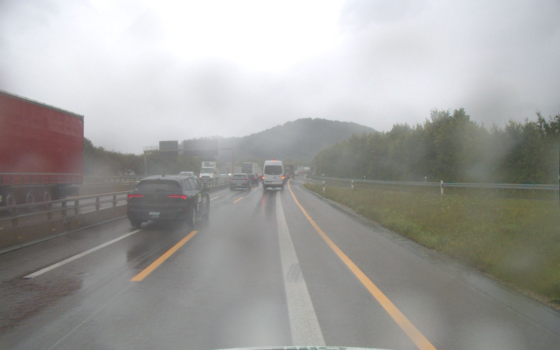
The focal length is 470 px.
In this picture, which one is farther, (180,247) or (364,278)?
(180,247)

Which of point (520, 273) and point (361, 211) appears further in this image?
point (361, 211)

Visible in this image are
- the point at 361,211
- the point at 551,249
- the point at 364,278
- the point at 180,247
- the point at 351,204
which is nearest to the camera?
the point at 364,278

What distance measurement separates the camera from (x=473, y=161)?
4594cm

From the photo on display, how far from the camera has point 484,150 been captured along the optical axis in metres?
44.1

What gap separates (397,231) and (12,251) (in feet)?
31.0

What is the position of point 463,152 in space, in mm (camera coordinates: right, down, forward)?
(17750, -1817, 46872)

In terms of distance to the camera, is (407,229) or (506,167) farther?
(506,167)

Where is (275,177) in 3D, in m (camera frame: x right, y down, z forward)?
(-0.80, 0.43, 41.91)

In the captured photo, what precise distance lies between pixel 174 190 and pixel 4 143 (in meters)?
7.45

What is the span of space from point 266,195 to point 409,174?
24.7 meters

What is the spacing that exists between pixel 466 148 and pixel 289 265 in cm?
4264

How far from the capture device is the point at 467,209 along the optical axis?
59.8 ft

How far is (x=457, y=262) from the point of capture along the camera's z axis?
8.90m

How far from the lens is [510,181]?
39.8 m

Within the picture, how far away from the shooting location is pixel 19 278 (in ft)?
30.3

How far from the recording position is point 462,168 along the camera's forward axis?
161ft

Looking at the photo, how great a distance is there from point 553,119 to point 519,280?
33.3 meters

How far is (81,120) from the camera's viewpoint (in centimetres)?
2193

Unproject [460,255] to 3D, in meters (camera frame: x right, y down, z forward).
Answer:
(3.34, 1.50, 8.92)

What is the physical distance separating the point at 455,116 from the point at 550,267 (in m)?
48.7

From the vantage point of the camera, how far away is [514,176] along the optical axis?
39.4 m

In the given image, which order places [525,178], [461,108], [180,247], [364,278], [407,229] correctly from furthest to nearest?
[461,108]
[525,178]
[407,229]
[180,247]
[364,278]
